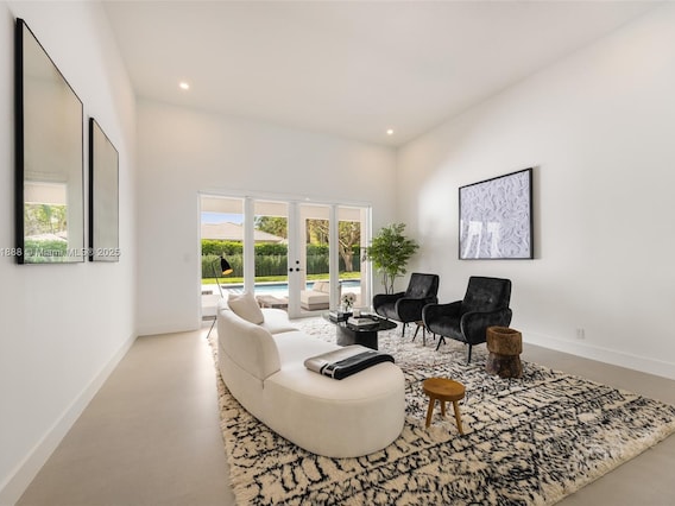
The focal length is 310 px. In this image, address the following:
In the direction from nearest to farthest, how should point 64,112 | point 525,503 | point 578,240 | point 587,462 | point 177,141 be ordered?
1. point 525,503
2. point 587,462
3. point 64,112
4. point 578,240
5. point 177,141

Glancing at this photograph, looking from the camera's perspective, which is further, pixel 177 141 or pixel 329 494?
pixel 177 141

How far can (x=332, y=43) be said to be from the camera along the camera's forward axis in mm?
3561

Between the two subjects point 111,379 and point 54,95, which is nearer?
point 54,95

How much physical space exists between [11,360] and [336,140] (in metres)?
5.70

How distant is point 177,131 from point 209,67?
4.72ft

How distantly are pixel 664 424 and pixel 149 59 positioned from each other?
19.8 ft

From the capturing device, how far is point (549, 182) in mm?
3907

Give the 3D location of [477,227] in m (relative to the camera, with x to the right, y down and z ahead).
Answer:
(2.19, -0.40, 4.81)

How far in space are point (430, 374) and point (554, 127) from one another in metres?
3.43

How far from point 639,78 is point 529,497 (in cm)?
401

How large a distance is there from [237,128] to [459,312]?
465 cm

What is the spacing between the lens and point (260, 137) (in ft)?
18.5

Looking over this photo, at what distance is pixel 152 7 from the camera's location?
3117mm

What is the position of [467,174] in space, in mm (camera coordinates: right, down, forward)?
(2142, -1293, 5058)

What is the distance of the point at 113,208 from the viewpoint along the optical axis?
337 cm

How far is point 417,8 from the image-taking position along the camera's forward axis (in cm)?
303

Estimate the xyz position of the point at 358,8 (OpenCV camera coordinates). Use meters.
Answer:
(0.21, -2.37, 3.04)

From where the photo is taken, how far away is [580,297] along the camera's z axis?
3.59 meters

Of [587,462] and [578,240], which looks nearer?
[587,462]

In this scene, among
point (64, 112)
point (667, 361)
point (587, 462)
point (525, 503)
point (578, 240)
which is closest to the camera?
point (525, 503)

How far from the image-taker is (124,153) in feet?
13.2

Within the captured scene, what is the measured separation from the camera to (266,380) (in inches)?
81.8
